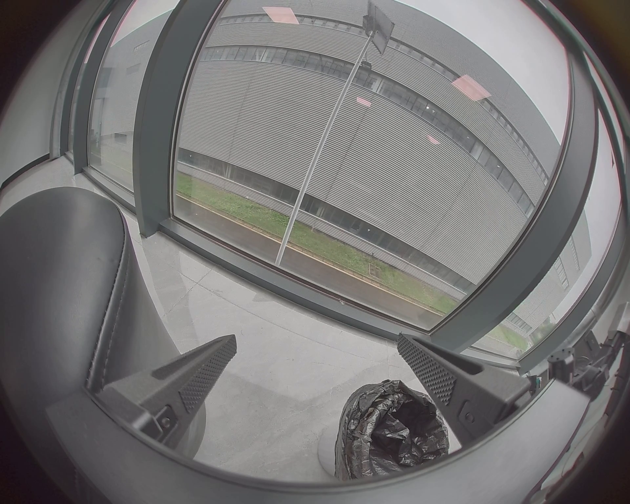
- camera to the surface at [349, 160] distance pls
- 43.5 cm from the camera.
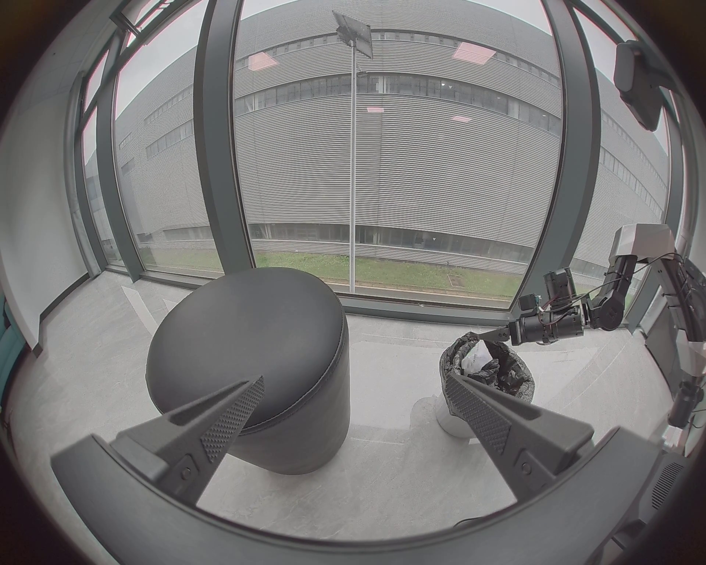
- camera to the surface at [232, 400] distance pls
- 6.5 cm from the camera.
